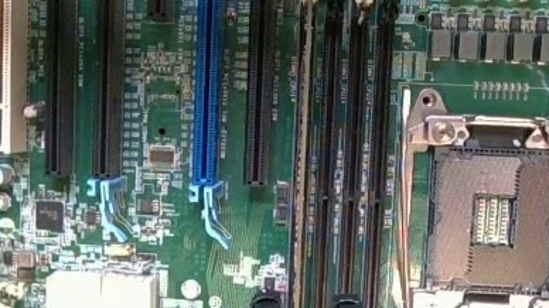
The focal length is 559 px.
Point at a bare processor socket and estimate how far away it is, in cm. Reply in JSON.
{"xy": [494, 218], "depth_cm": 22.3}
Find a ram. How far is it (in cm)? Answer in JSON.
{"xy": [300, 161], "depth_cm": 22.4}
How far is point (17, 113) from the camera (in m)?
0.22
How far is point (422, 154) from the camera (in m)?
0.22
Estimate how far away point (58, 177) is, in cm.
23.4
